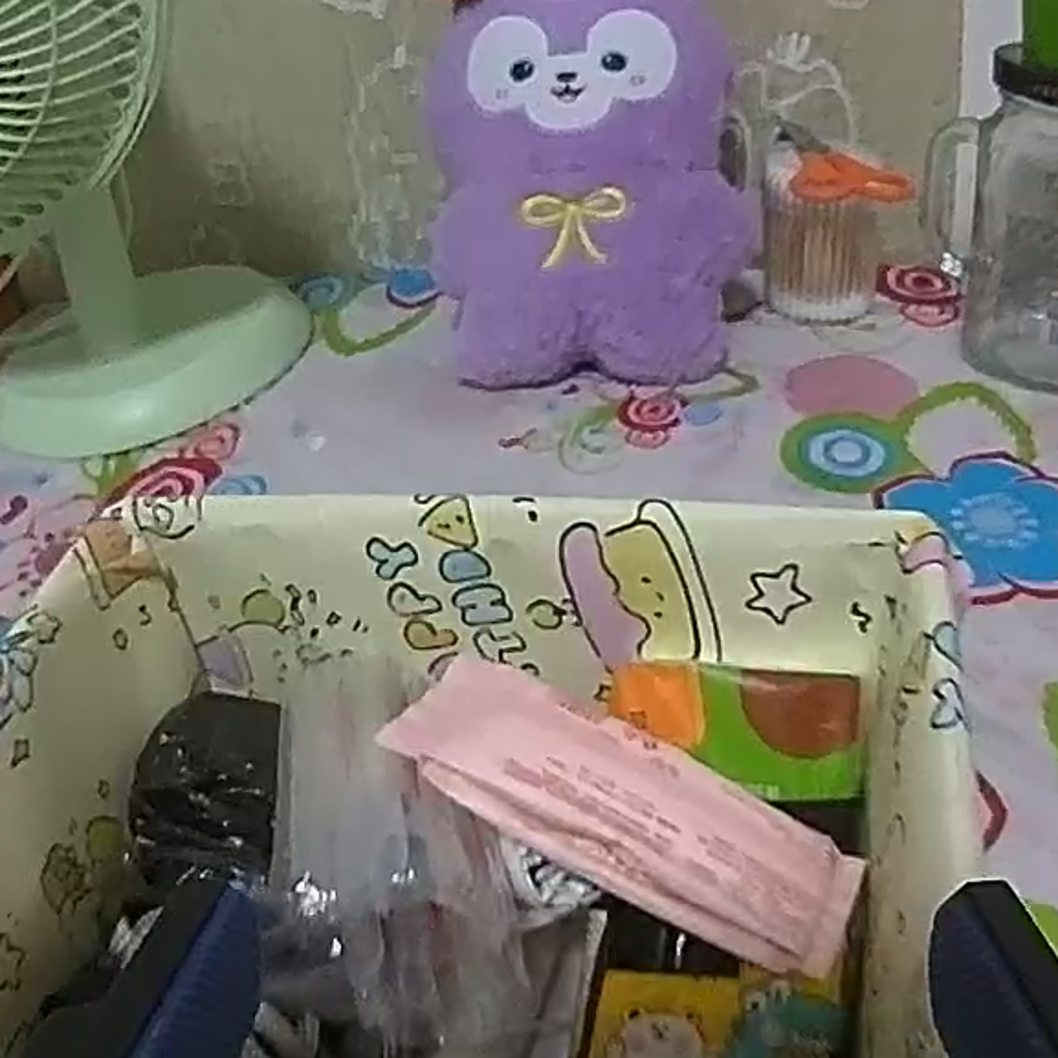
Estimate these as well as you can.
The camera depth at the purple plush toy is 45 cm.
In real life, the pink packet is about 9 cm long.
The distance from the camera to the pink packet is 20 cm.
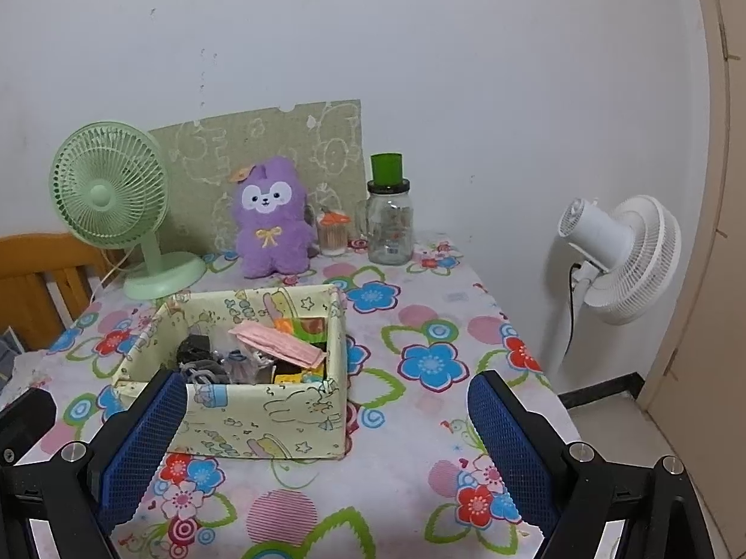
The camera depth at the purple plush toy is 62 cm.
The distance from the camera to the pink face mask is 34 cm.
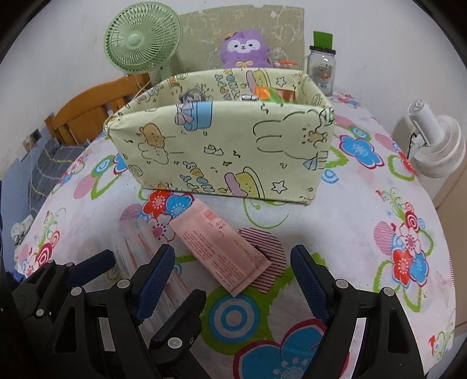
The camera depth at the yellow cartoon-print box is 12 cm.
The distance from the camera to the pink packet seen at (234,262) is 13 cm.
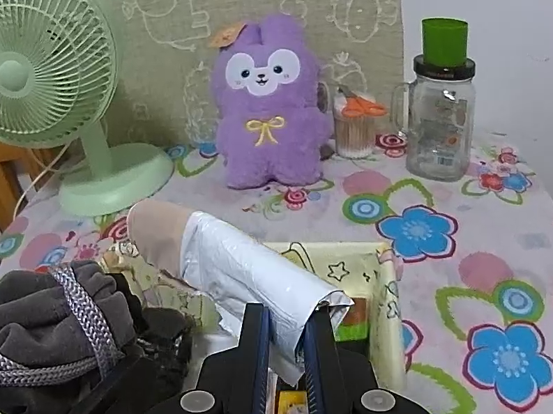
The camera depth at the purple plush toy is 49 cm.
The distance from the camera to the green fan is 35 cm.
